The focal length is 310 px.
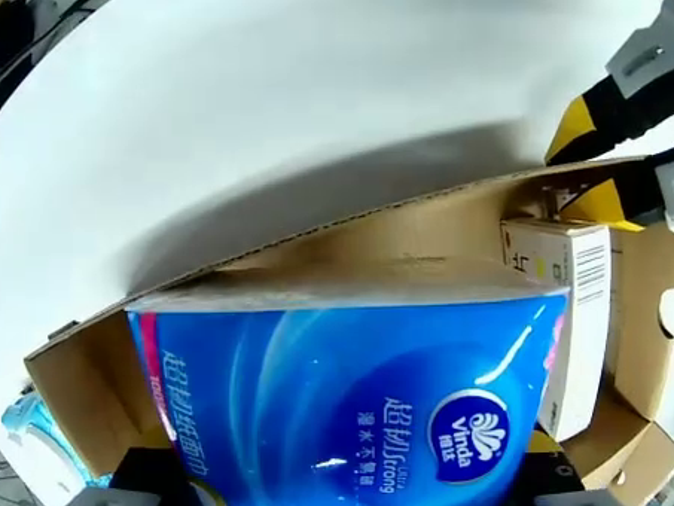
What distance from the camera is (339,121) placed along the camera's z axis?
0.16 meters

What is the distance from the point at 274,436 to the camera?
0.05 metres

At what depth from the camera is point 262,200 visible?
0.16 metres

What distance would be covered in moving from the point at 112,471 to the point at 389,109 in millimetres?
230

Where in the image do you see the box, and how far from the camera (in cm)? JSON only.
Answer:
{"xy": [90, 368], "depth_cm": 10.7}

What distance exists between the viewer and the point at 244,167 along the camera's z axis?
157 mm

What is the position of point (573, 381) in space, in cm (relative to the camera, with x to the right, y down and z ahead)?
(12.0, 6.0, 11.5)

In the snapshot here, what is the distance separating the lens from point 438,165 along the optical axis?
0.16 m

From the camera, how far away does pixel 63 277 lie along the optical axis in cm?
15.8

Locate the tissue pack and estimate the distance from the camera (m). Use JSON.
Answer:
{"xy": [356, 429], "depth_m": 0.052}

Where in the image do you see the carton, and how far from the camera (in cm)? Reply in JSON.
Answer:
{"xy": [575, 295], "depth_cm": 10.7}

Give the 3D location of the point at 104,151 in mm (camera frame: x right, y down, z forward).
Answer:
(-142, -69, 149)

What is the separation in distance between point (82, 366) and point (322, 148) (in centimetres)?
16.1

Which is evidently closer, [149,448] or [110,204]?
[149,448]

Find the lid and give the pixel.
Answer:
(658,313)

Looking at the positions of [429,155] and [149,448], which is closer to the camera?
[149,448]

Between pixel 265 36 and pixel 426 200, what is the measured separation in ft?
0.43

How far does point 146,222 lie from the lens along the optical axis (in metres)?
0.16

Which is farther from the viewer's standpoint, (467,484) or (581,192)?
(581,192)

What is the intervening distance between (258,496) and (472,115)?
0.20m

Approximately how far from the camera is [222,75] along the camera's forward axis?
14.8 centimetres
